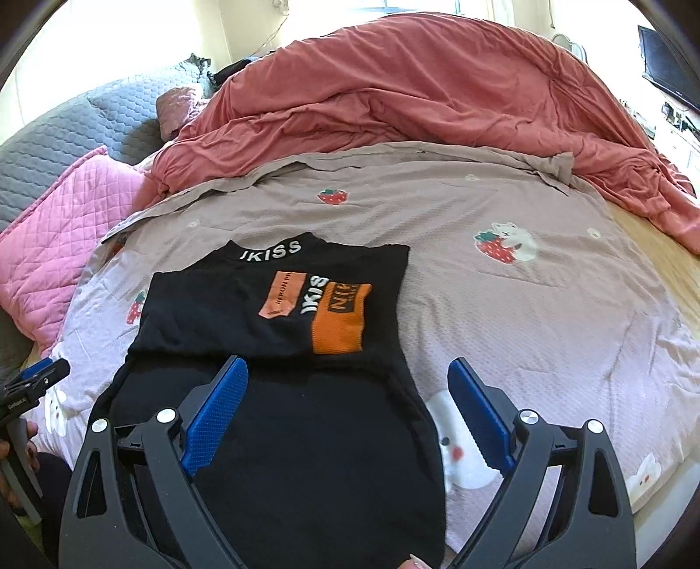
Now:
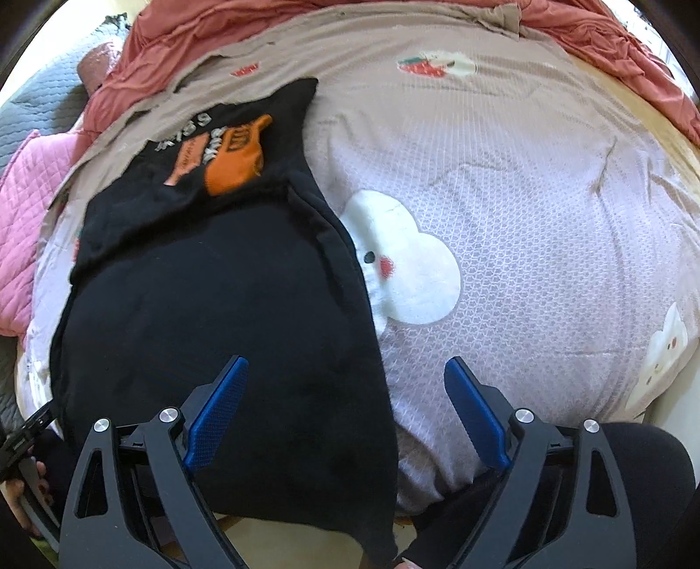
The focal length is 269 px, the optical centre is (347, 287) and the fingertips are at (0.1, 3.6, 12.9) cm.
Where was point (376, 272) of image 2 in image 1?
[449, 453]
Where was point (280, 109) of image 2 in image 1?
[377, 277]
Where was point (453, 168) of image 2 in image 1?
[511, 372]
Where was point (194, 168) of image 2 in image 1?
[291, 311]
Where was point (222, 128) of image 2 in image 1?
[322, 279]
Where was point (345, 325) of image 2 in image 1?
[425, 486]
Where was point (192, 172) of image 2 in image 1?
[292, 318]
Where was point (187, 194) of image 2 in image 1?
[289, 342]
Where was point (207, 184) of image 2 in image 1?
[313, 344]
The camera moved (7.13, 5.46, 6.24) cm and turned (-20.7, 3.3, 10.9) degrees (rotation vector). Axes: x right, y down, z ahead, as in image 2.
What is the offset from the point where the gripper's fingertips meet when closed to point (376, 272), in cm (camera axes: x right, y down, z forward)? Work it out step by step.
Match in image 1: (449, 453)
Lens distortion: too large to triangulate
Estimated depth ≈ 14.8 cm
Right of the camera = (x - centre x) · depth / focal length = (376 - 347) · 14.8 / 269 = 1.6 cm
Down from the camera = (y - centre y) · depth / focal length = (272 - 287) · 14.8 / 269 = -0.8 cm
From the fingertips = (right, down, depth) - fingertips = (1.6, -0.8, 14.8) - (0.1, 3.6, 12.9) = (1.5, -4.4, 1.9) cm
If I closed now, would that point be between the fingertips? no
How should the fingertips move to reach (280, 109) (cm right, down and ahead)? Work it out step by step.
Match in image 1: (377, 277)
Lens distortion: too large to triangulate
Estimated depth ≈ 21.9 cm
Right of the camera ≈ -6.7 cm
Down from the camera ≈ -17.8 cm
From the fingertips = (right, down, depth) - fingertips = (-6.7, -17.8, 21.9) - (0.1, 3.6, 12.9) = (-6.8, -21.4, 9.0) cm
If I closed now, would that point be between the fingertips? no
